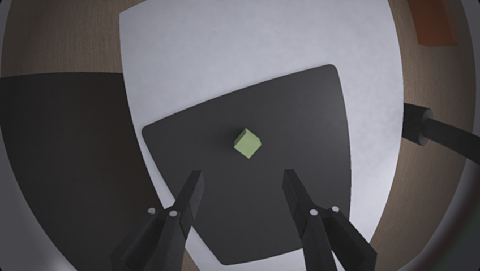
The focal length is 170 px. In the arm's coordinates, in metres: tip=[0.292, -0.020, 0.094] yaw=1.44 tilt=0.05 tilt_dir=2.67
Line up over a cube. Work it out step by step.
Cube: at (247, 143)
Where the gripper would land: (241, 148)
Gap right in the image: about 0.006 m
Gap up in the image: about 0.006 m
Image right, in the arm's axes = (cos(yaw), sin(yaw)) = (cos(1.44), sin(1.44)) = (0.130, 0.991)
Image up, in the arm's axes = (-sin(yaw), cos(yaw)) = (-0.991, 0.130)
Move = gap right * image right + gap up * image up = 0.006 * (0.130, 0.991) + 0.006 * (-0.991, 0.130) = (-0.005, 0.007) m
Goal = tip + move = (0.292, -0.020) + (-0.005, 0.007) = (0.287, -0.013) m
Length of the move = sqrt((-0.005)^2 + 0.007^2) = 0.009 m
Already lined up (within 0.02 m)? 0.009 < 0.02, so yes
